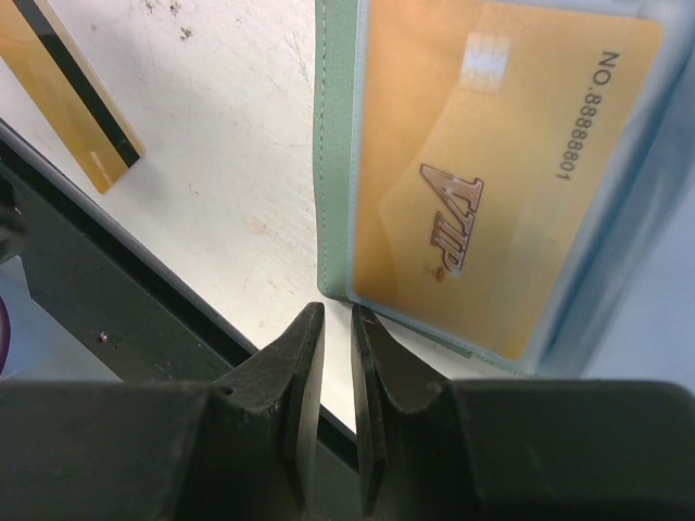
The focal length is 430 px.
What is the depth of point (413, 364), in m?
0.090
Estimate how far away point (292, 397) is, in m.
0.070
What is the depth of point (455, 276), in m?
0.117
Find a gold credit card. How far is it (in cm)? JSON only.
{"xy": [497, 105], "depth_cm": 8.9}
